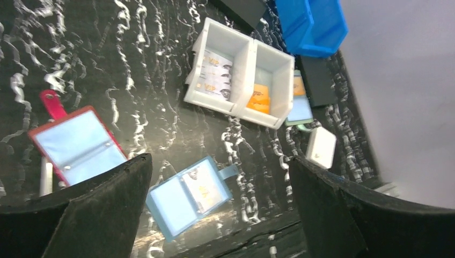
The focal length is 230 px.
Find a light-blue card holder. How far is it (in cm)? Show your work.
Pixel: (176, 209)
Endpoints: (154, 218), (237, 169)
Span in pixels = √((237 - 154)² + (218 - 169)²) = 96 px
Actual span ≈ 19.1 cm
Depth = focal length · actual span / span in pixels = 230 · 19.1 / 96 = 45.8 cm
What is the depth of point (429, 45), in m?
0.627
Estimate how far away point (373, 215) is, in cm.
6.6
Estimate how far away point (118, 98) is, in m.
0.452
